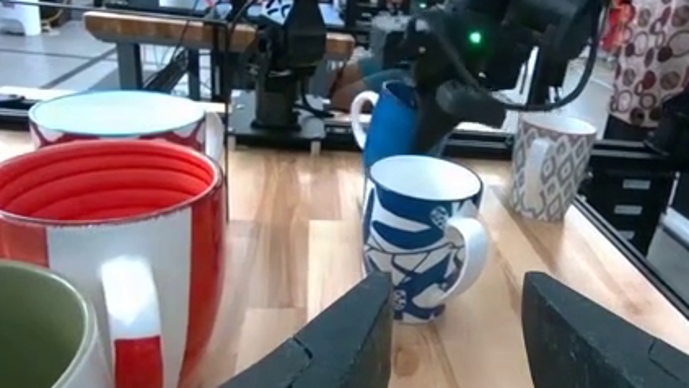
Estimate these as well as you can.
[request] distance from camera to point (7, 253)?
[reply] Looks like 19.5 centimetres.
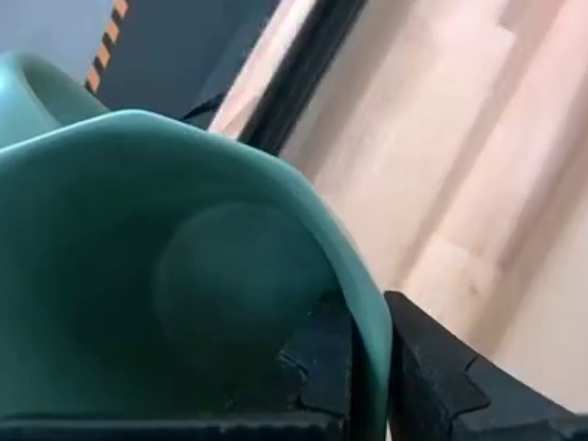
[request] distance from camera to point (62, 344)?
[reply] Looks like 12.3 centimetres.
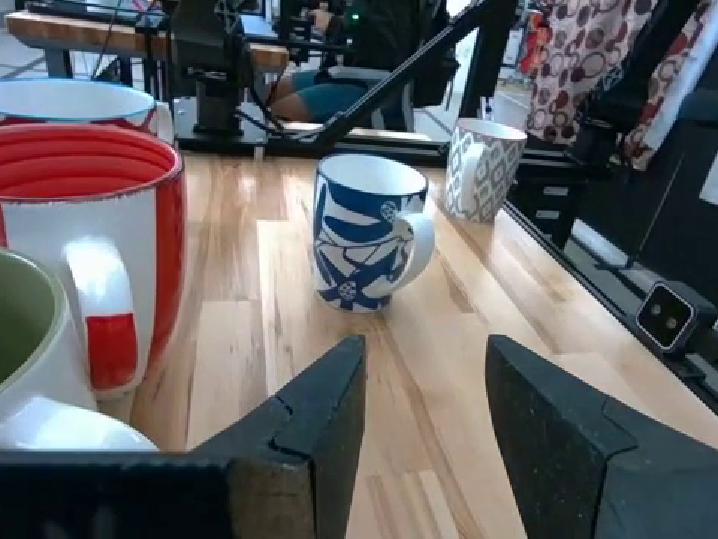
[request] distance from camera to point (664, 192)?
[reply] Looks like 215.2 centimetres.
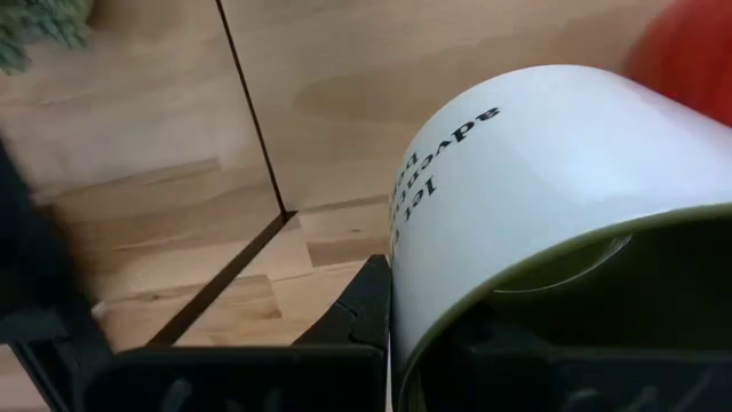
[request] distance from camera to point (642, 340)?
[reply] Looks like 12.0 centimetres.
